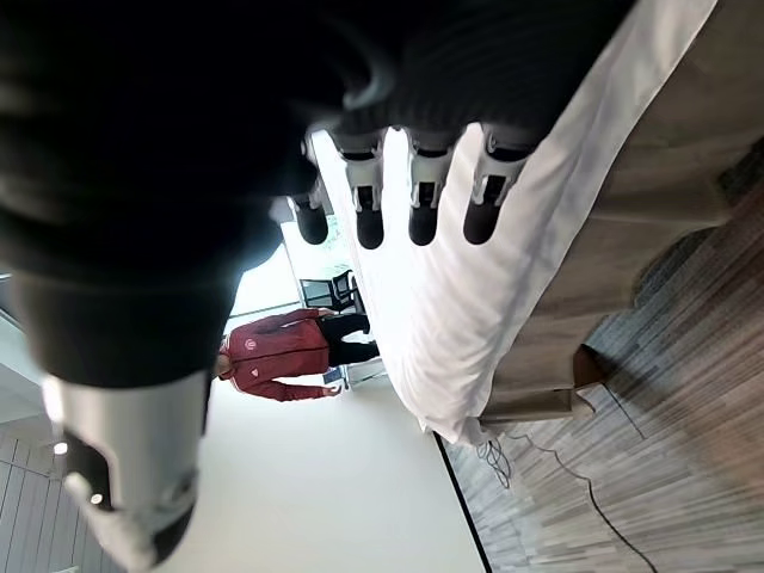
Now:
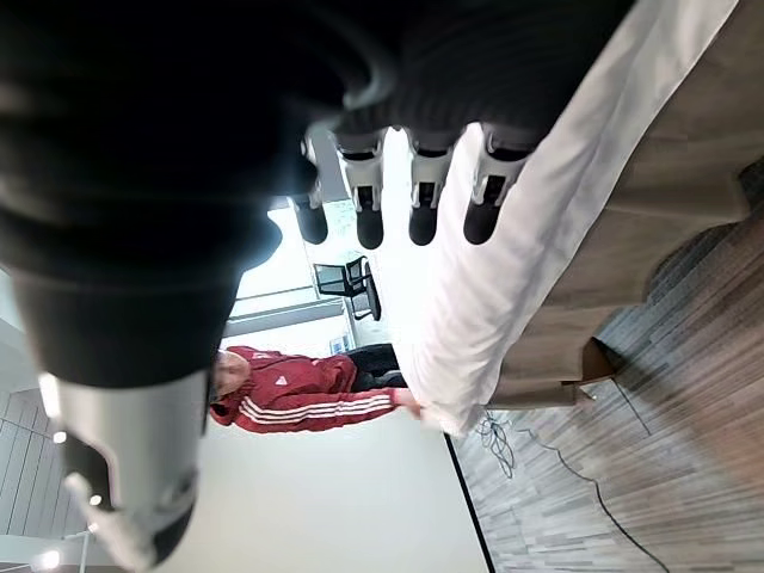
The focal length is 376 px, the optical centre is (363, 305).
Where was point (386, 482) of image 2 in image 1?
[382, 499]
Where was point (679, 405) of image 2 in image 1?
[672, 408]
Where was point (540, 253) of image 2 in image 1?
[527, 264]
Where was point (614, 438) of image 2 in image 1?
[609, 444]
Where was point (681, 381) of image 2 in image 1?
[671, 383]
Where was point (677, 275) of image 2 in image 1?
[661, 278]
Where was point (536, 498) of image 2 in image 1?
[534, 507]
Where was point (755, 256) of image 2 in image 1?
[736, 257]
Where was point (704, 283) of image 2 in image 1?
[688, 285]
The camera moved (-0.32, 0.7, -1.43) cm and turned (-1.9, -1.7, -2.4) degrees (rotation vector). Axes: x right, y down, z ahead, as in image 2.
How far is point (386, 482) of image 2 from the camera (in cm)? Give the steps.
In image 1: (382, 499)
Lens distortion: small
With the camera's turn undone = (382, 499) rotated by (1.9, 1.7, 2.4) degrees = (385, 485)
Shift in y = 485 − 482 = 3 px, too small to triangulate
Depth by eye ≈ 231.8 cm
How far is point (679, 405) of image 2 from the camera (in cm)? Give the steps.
In image 1: (672, 408)
Lens distortion: small
With the camera's turn undone = (672, 408) rotated by (1.9, 1.7, 2.4) degrees = (684, 410)
Shift in x = 684 − 679 = 5 px, too small to triangulate
Depth by eye ≈ 83.5 cm
